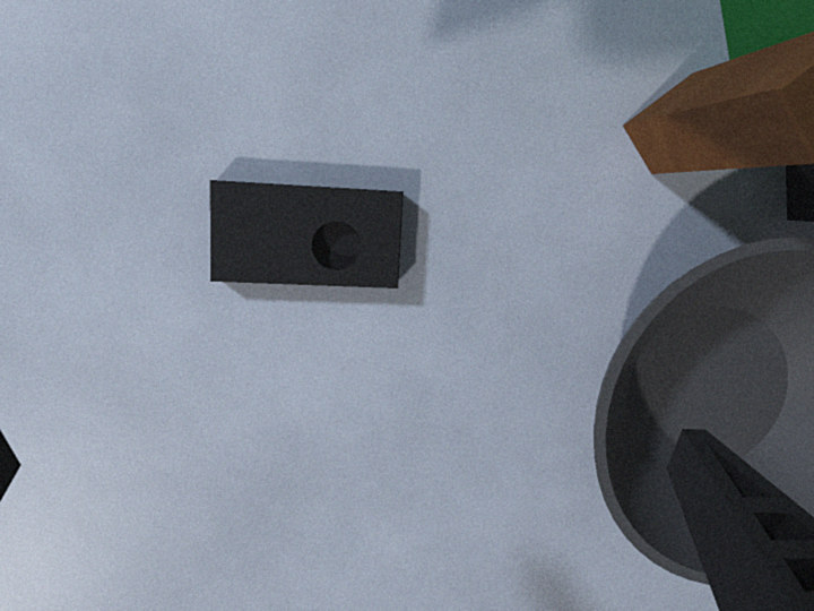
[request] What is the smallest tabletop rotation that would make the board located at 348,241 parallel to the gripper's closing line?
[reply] Approximately 3 deg
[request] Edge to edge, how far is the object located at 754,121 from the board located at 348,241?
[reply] Approximately 8 centimetres
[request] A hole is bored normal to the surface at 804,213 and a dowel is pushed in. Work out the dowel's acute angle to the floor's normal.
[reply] Approximately 90 deg
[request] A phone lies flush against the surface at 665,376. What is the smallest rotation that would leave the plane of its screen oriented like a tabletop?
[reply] Approximately 0 deg
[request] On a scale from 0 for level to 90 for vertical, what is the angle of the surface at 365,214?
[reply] Approximately 0 deg
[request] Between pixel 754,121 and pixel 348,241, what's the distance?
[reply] Approximately 12 centimetres
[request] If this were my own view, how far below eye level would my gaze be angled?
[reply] Approximately 77 deg
